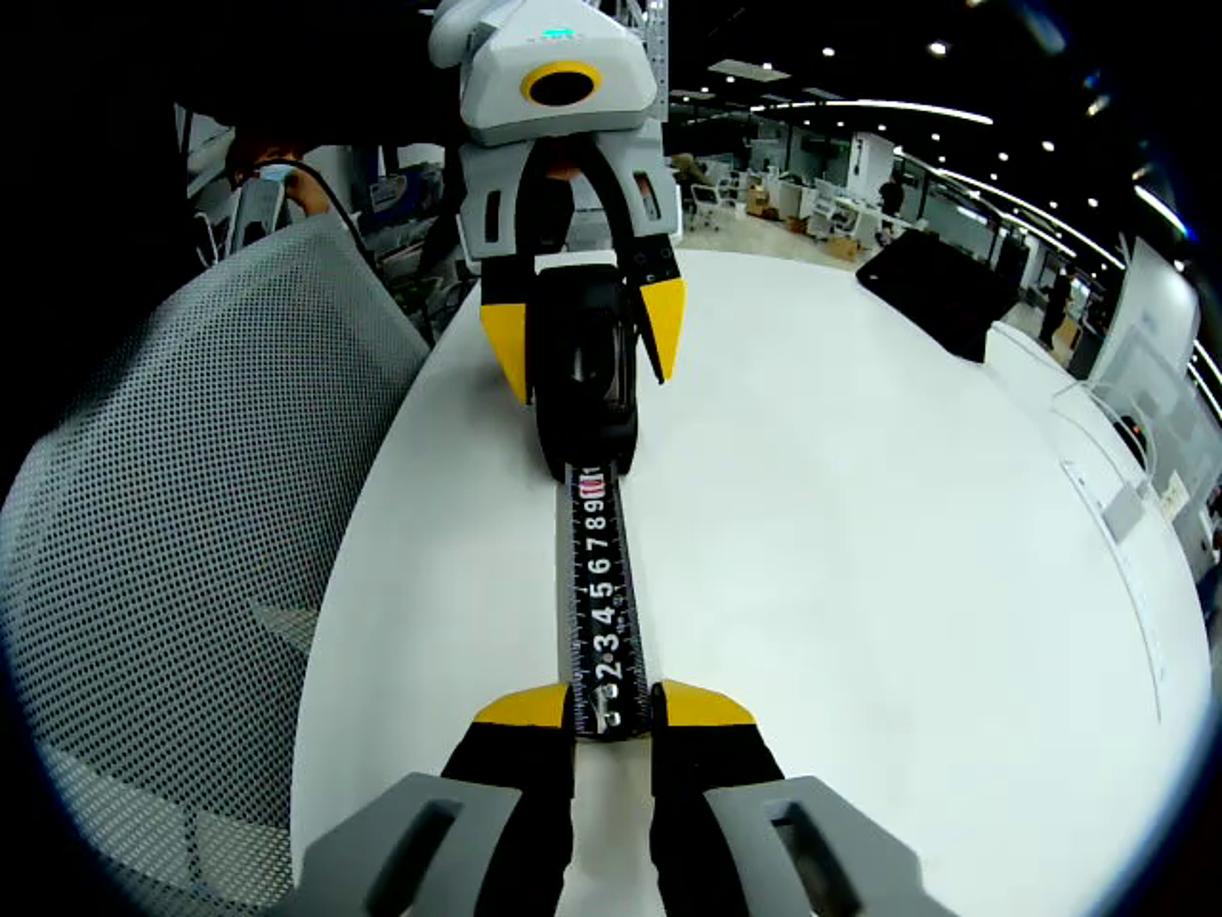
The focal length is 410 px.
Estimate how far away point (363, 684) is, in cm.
12.2
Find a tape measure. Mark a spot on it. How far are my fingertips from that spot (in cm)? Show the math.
Where the fingertips would meet: pixel (626, 669), depth ≈ 12.5 cm
Tape measure: pixel (608, 679), depth ≈ 11.7 cm
Forward = object depth − fingertip depth = 11.7 − 12.5 = -0.8 cm
Right of the fingertips ≈ -0.6 cm
Down from the fingertips ≈ -0.1 cm
Straight-line distance = √(forward² + right² + down²) = √((-0.8)² + (-0.6)² + (-0.1)²) = 1.0 cm
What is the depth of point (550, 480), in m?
0.196
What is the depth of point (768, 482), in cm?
19.0
